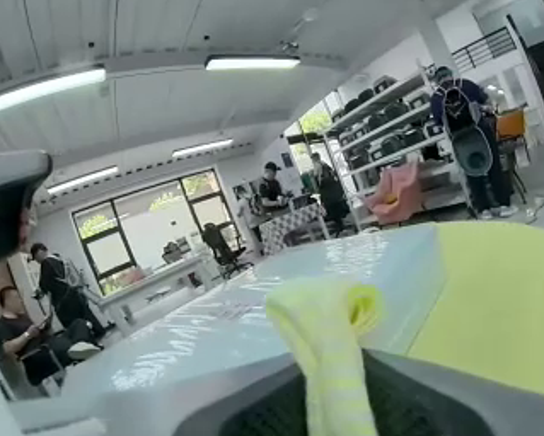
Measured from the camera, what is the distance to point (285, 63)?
2.873 metres

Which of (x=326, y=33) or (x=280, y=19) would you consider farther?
(x=326, y=33)

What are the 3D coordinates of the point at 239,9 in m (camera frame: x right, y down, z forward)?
(-0.422, -2.037, 2.212)

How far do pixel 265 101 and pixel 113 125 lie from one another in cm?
245.7

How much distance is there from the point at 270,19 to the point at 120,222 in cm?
489.4

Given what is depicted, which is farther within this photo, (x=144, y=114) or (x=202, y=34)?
(x=144, y=114)

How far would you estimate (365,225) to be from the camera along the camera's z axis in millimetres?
4125

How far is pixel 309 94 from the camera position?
15.059ft

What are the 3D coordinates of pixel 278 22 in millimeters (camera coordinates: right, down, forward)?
(-29, -2187, 2555)

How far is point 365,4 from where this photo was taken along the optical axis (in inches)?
95.11

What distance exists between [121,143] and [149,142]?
0.431m

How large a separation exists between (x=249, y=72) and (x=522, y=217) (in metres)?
3.707

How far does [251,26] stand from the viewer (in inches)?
98.89

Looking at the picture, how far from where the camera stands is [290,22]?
2604 mm

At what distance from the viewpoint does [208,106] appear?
398.9cm

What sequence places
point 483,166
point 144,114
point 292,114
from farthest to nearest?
point 292,114, point 144,114, point 483,166

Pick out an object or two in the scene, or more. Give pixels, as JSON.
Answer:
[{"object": "folded pale yellow cloth", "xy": [336, 382]}]

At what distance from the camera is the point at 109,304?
1171 mm
